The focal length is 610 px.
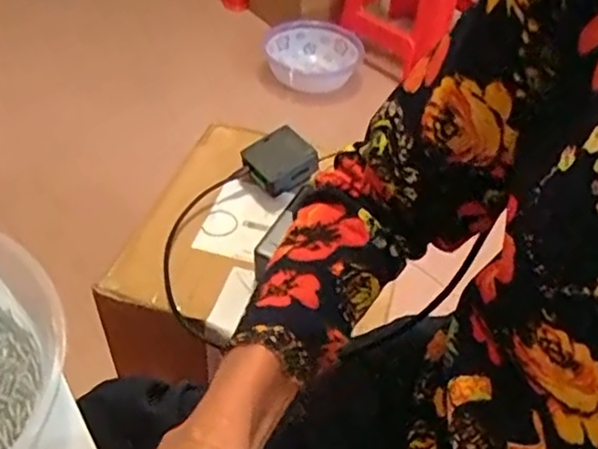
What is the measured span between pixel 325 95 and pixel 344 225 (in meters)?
1.55

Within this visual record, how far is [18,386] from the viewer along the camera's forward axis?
31.2cm

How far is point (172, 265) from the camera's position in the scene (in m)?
0.71

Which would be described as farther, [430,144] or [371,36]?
[371,36]

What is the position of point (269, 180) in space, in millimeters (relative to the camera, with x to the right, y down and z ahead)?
(-37, -55, 761)

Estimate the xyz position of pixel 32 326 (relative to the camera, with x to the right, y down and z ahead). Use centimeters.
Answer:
(-14.6, 5.6, 33.8)

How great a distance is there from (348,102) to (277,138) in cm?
125.6

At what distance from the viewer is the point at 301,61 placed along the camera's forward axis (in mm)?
1932

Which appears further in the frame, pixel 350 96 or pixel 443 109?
pixel 350 96

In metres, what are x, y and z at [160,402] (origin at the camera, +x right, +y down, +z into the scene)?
(-0.117, 0.151, 0.522)

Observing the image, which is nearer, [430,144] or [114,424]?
[430,144]

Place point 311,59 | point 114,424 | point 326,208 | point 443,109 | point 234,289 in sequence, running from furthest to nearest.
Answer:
point 311,59
point 234,289
point 114,424
point 326,208
point 443,109

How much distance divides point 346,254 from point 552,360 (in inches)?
5.07

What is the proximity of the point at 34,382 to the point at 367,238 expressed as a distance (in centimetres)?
19.8

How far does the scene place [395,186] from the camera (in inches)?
14.33

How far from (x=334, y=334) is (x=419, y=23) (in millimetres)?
1734

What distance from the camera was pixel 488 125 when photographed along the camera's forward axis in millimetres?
318

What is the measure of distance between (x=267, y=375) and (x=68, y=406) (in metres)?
0.10

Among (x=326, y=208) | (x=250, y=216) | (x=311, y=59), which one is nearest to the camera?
(x=326, y=208)

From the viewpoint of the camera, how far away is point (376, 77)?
192.9 centimetres

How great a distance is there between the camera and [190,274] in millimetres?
702

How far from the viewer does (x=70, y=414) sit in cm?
30.8

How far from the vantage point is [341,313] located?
35.3cm
